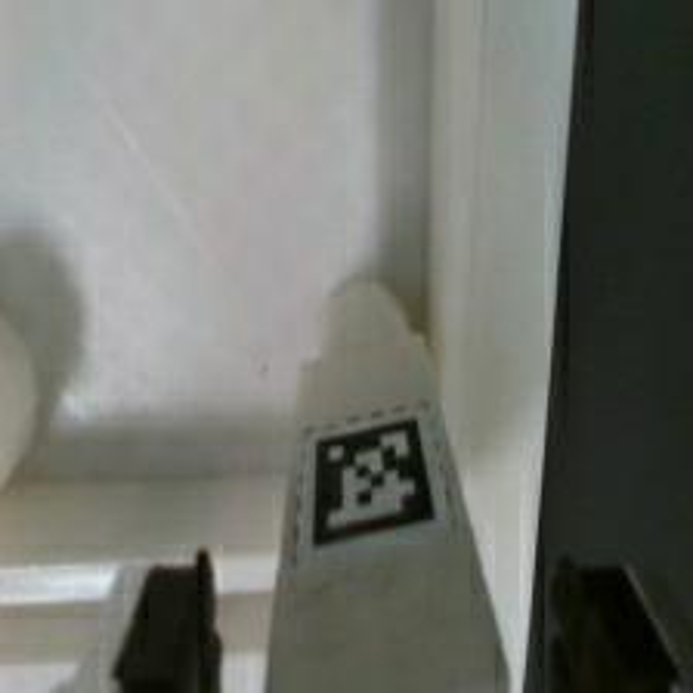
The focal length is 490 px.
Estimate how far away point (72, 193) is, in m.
0.14
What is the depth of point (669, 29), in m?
0.14
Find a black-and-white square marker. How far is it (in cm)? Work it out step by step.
Location: (369, 477)
Edges: (302, 492), (441, 464)
Size in the image = sqrt((441 - 302)^2 + (492 - 464)^2) = 142 px
Real size ≈ 2.6 cm
Depth = focal length * real size / size in the image = 490 * 2.6 / 142 = 9.0 cm
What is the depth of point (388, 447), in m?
0.10
